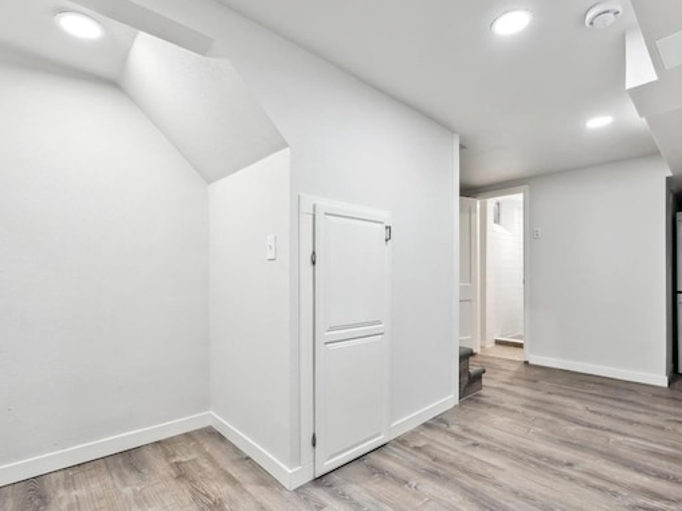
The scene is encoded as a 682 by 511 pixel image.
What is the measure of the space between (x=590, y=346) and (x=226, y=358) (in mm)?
3855

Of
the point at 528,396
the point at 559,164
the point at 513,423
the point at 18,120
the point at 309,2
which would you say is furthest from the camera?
the point at 559,164

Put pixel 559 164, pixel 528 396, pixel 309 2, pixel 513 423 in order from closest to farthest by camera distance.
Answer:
pixel 309 2, pixel 513 423, pixel 528 396, pixel 559 164

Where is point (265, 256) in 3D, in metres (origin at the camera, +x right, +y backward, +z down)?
(-0.44, -2.14, 0.01)

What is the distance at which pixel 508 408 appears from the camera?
9.74 feet

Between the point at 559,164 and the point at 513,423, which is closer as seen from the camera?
the point at 513,423

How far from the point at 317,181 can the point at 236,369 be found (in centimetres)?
136

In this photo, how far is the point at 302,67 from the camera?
2029 millimetres

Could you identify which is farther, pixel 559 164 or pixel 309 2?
pixel 559 164

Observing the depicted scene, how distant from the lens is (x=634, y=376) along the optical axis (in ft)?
12.0

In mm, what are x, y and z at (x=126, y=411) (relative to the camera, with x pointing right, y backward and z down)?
(-1399, -2414, 1020)

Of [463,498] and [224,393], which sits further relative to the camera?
[224,393]

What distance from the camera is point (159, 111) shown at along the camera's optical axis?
2.43 m

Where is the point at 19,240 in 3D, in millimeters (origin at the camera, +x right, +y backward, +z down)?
(-1798, -2097, -82)

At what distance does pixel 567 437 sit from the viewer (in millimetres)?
2426

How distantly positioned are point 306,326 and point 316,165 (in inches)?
35.4

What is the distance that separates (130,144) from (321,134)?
1363mm

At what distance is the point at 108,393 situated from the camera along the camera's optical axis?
235cm

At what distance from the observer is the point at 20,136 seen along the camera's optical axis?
212 centimetres

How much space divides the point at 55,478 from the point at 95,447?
23 centimetres

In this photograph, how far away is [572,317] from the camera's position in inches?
161

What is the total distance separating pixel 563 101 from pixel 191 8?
7.80 ft

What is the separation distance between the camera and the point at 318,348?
2022 mm
